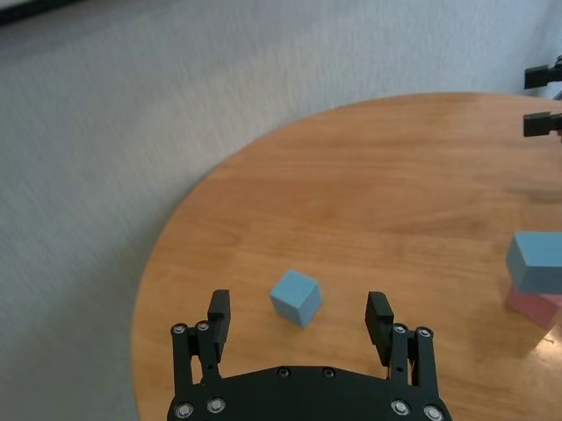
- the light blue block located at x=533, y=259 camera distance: 22.2 centimetres.
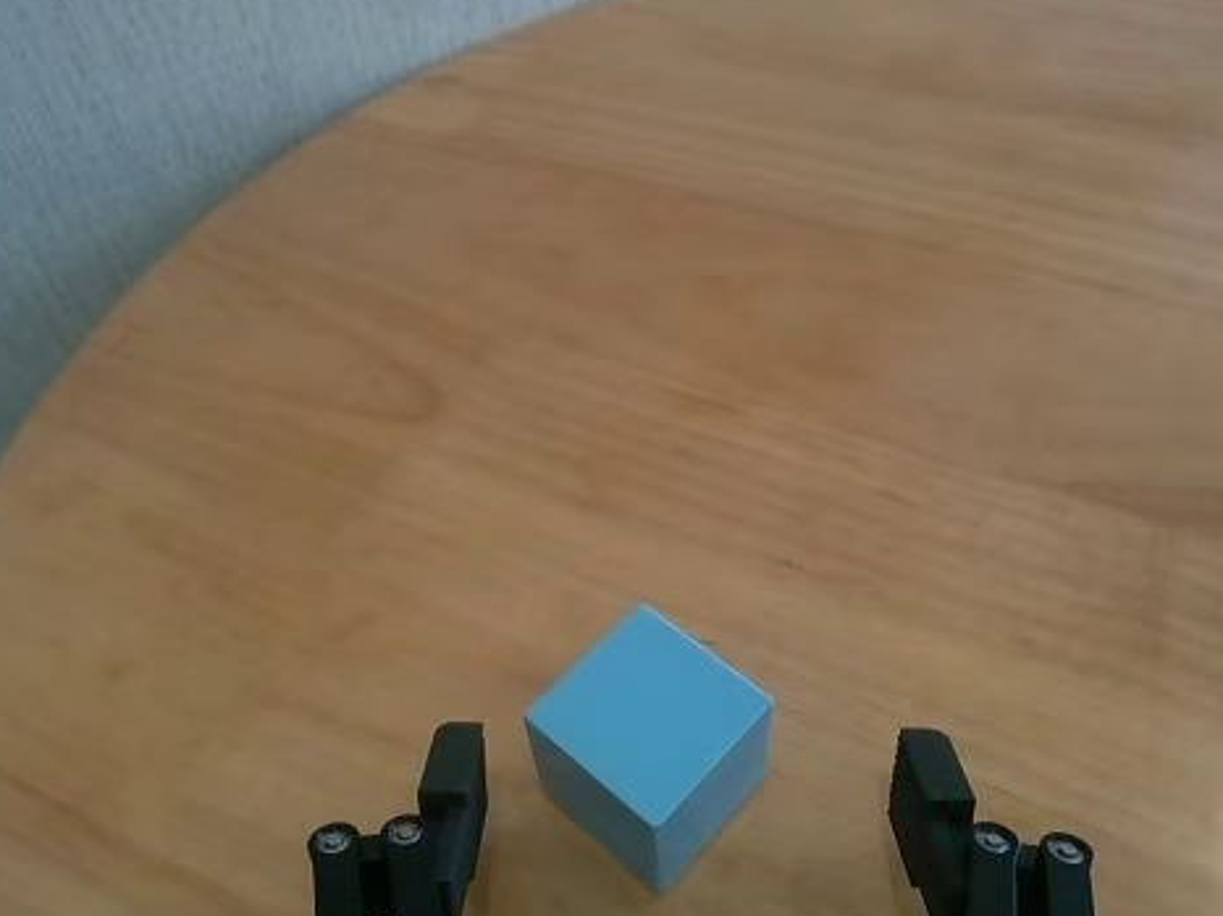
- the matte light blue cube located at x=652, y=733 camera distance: 16.6 centimetres.
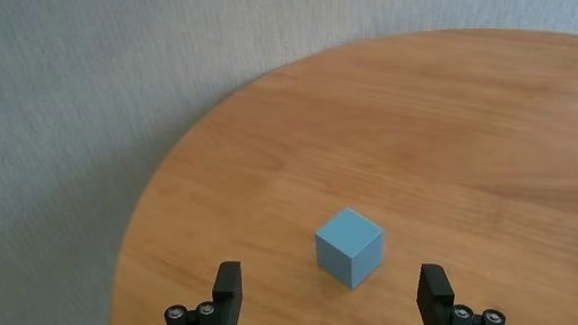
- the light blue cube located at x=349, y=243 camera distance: 26.1 centimetres.
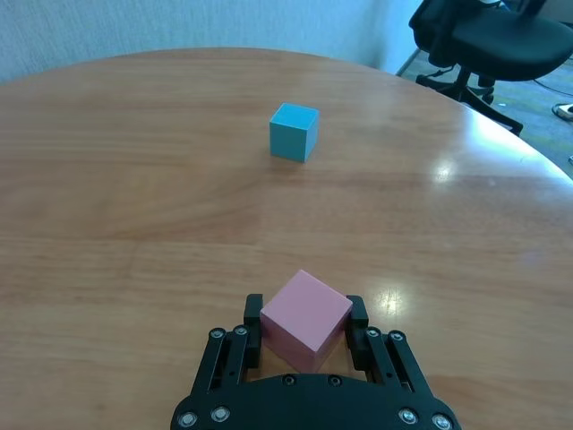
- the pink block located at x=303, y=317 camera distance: 15.7 centimetres.
